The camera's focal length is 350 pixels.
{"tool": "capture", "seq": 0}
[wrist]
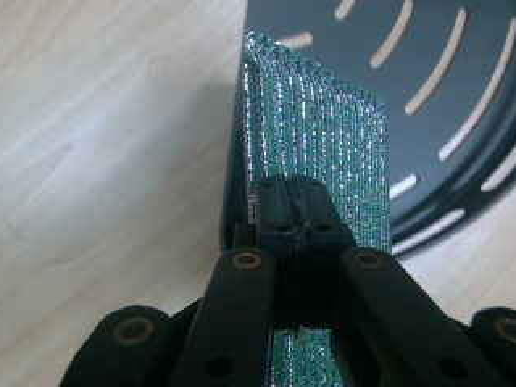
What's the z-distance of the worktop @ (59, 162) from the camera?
about 22.0 cm

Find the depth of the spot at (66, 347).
about 22.1 cm

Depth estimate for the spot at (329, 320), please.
about 8.4 cm

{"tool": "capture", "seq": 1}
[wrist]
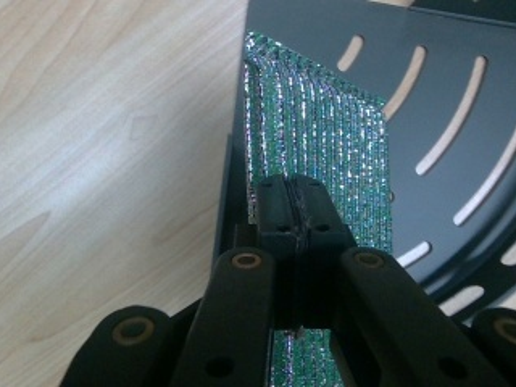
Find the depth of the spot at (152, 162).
about 20.8 cm

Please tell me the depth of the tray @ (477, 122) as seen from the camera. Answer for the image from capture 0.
about 24.8 cm

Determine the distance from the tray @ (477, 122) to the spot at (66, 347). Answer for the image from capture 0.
about 31.7 cm

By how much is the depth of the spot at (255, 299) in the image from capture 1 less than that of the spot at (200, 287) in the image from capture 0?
16.7 cm

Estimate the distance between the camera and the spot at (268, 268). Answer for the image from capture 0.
about 7.2 cm

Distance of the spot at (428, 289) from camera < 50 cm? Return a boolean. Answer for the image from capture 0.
true

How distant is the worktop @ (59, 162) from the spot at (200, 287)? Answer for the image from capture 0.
about 12.1 cm

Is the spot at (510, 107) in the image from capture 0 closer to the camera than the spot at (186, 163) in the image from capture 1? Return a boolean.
false

